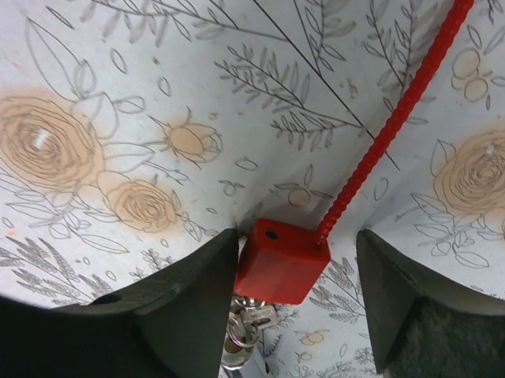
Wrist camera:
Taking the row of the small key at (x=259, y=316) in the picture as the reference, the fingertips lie above it.
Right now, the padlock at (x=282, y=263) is 17 millimeters from the gripper tips.
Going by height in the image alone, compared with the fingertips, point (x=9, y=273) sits lower.
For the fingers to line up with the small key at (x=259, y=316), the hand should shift 20 millimeters left.
